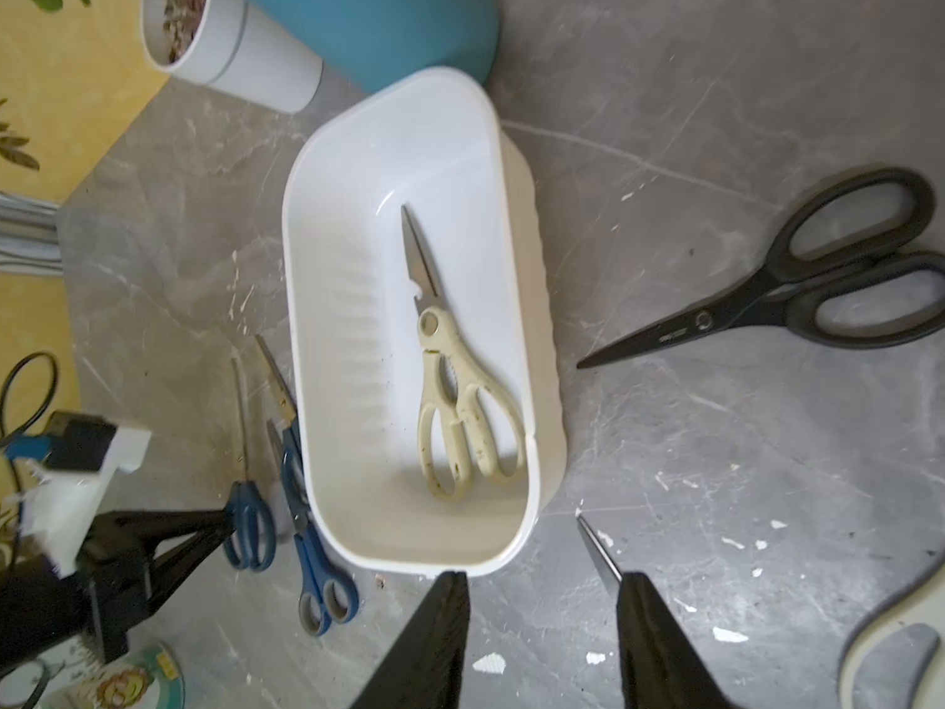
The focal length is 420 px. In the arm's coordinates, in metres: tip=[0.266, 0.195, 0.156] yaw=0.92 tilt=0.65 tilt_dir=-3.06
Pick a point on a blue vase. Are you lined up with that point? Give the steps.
Blue vase: at (385, 29)
Spot straight below the gripper: (657, 453)
Error right in the image ≈ -0.120 m
Error up in the image ≈ 0.204 m
Image right, in the arm's axes = (cos(yaw), sin(yaw)) = (cos(0.92), sin(0.92)) = (0.606, 0.796)
Image up, in the arm's axes = (-sin(yaw), cos(yaw)) = (-0.796, 0.606)
Move = error right × image right + error up × image up = -0.120 × (0.606, 0.796) + 0.204 × (-0.796, 0.606) = (-0.235, 0.028) m
Target = tip + move = (0.266, 0.195) + (-0.235, 0.028) = (0.031, 0.223) m
Distance to move = √((-0.235)² + 0.028²) = 0.237 m
Lined up (within 0.02 m)? 0.237 ≥ 0.02, so no
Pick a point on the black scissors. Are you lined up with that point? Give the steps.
Black scissors: at (859, 265)
Spot straight below the gripper: (657, 453)
Error right in the image ≈ 0.089 m
Error up in the image ≈ 0.089 m
Image right, in the arm's axes = (cos(yaw), sin(yaw)) = (cos(0.92), sin(0.92)) = (0.606, 0.796)
Image up, in the arm's axes = (-sin(yaw), cos(yaw)) = (-0.796, 0.606)
Move = error right × image right + error up × image up = 0.089 × (0.606, 0.796) + 0.089 × (-0.796, 0.606) = (-0.017, 0.125) m
Target = tip + move = (0.266, 0.195) + (-0.017, 0.125) = (0.249, 0.320) m
Distance to move = √((-0.017)² + 0.125²) = 0.126 m
Lined up (within 0.02 m)? 0.126 ≥ 0.02, so no
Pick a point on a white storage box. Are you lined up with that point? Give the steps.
White storage box: at (418, 145)
Spot straight below the gripper: (657, 453)
Error right in the image ≈ -0.145 m
Error up in the image ≈ 0.175 m
Image right, in the arm's axes = (cos(yaw), sin(yaw)) = (cos(0.92), sin(0.92)) = (0.606, 0.796)
Image up, in the arm's axes = (-sin(yaw), cos(yaw)) = (-0.796, 0.606)
Move = error right × image right + error up × image up = -0.145 × (0.606, 0.796) + 0.175 × (-0.796, 0.606) = (-0.227, -0.009) m
Target = tip + move = (0.266, 0.195) + (-0.227, -0.009) = (0.039, 0.186) m
Distance to move = √((-0.227)² + (-0.009)²) = 0.227 m
Lined up (within 0.02 m)? 0.227 ≥ 0.02, so no
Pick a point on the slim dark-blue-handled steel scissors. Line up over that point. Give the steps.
Slim dark-blue-handled steel scissors: at (327, 603)
Spot straight below the gripper: (657, 453)
Error right in the image ≈ -0.257 m
Error up in the image ≈ -0.138 m
Image right, in the arm's axes = (cos(yaw), sin(yaw)) = (cos(0.92), sin(0.92)) = (0.606, 0.796)
Image up, in the arm's axes = (-sin(yaw), cos(yaw)) = (-0.796, 0.606)
Move = error right × image right + error up × image up = -0.257 × (0.606, 0.796) + (-0.138) × (-0.796, 0.606) = (-0.046, -0.288) m
Target = tip + move = (0.266, 0.195) + (-0.046, -0.288) = (0.220, -0.093) m
Distance to move = √((-0.046)² + (-0.288)²) = 0.292 m
Lined up before the move (within 0.02 m)? 0.292 ≥ 0.02, so no
